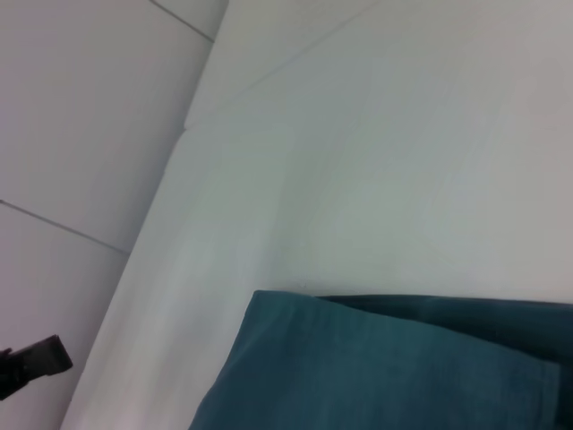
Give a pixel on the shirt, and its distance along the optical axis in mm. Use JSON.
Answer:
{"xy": [386, 367], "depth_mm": 265}

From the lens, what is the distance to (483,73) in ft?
1.04

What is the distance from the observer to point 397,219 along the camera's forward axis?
328mm

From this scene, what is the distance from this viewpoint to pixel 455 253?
0.28 meters

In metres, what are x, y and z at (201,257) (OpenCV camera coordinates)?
(-0.095, 0.042, 0.571)

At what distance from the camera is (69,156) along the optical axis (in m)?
0.83

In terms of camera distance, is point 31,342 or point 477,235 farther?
point 31,342

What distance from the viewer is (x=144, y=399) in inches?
21.40

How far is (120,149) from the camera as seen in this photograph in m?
0.86

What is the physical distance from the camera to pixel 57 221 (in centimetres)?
82.6

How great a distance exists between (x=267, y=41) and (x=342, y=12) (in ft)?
0.58

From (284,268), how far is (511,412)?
236 mm

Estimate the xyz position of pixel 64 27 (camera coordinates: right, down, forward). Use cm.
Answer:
(-34.1, -28.5, 82.0)

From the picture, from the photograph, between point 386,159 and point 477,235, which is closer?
point 477,235

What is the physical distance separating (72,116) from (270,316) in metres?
0.61

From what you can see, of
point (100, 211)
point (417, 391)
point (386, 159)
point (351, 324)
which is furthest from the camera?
point (100, 211)

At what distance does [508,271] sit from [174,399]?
1.119 feet

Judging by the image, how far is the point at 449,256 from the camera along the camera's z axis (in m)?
0.28
